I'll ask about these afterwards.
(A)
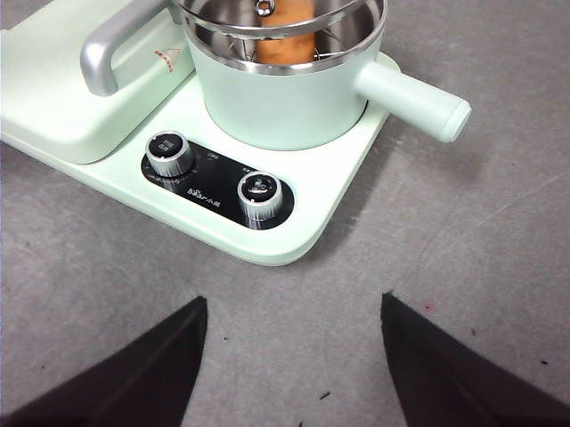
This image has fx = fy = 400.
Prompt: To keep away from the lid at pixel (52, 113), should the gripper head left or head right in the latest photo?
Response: right

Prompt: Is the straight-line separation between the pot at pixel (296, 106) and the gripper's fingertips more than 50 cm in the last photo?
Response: no

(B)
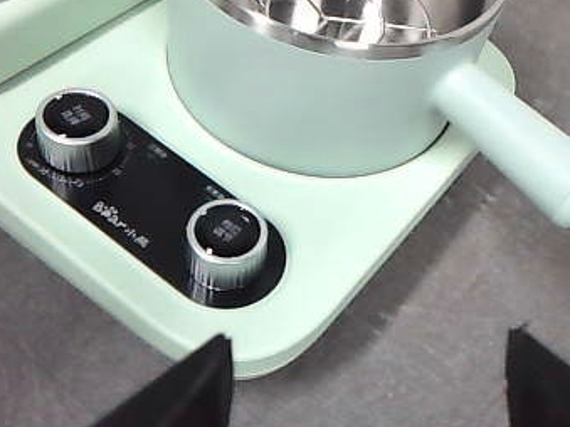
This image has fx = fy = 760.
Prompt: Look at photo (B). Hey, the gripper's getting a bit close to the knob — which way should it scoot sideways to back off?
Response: right

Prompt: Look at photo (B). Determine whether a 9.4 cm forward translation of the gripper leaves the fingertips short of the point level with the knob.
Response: yes

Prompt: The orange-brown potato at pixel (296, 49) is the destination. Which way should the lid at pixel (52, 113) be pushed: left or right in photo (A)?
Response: right

